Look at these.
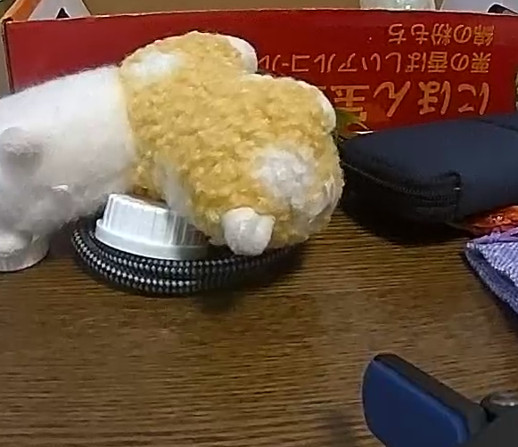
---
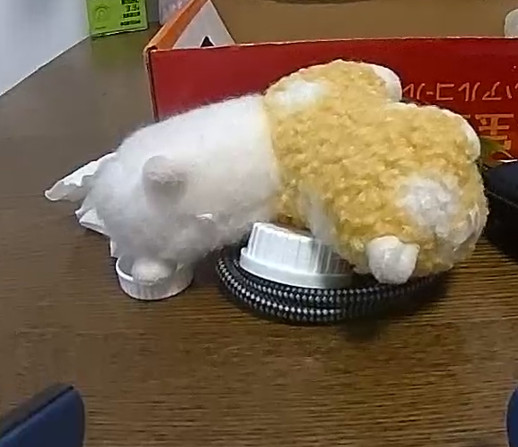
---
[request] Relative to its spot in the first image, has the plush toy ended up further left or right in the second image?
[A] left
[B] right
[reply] [B]
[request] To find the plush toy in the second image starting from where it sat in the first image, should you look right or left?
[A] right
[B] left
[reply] [A]
